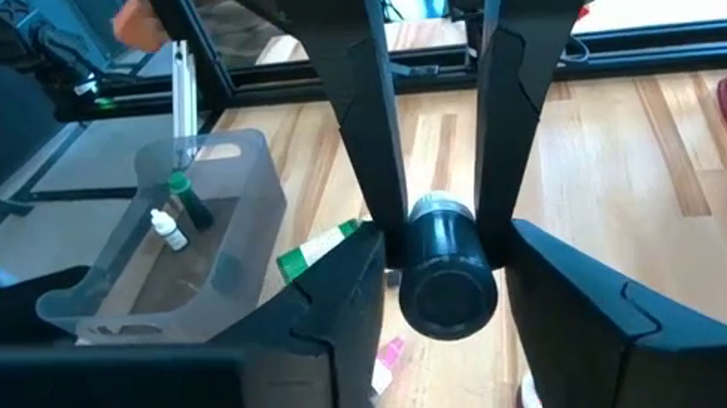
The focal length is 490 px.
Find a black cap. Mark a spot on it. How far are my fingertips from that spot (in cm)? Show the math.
Where the fingertips would meet: at (455, 244), depth ~ 10.9 cm
Black cap: at (447, 289), depth ~ 9.3 cm
Forward = object depth - fingertip depth = 9.3 - 10.9 = -1.6 cm
Right of the fingertips ~ -0.3 cm
Down from the fingertips ~ 0.6 cm
Straight-line distance = sqrt(forward**2 + right**2 + down**2) = sqrt((-1.6)**2 + (-0.3)**2 + 0.6**2) = 1.7 cm
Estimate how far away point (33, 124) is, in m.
2.263
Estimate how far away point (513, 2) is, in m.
0.093
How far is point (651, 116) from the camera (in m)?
0.485
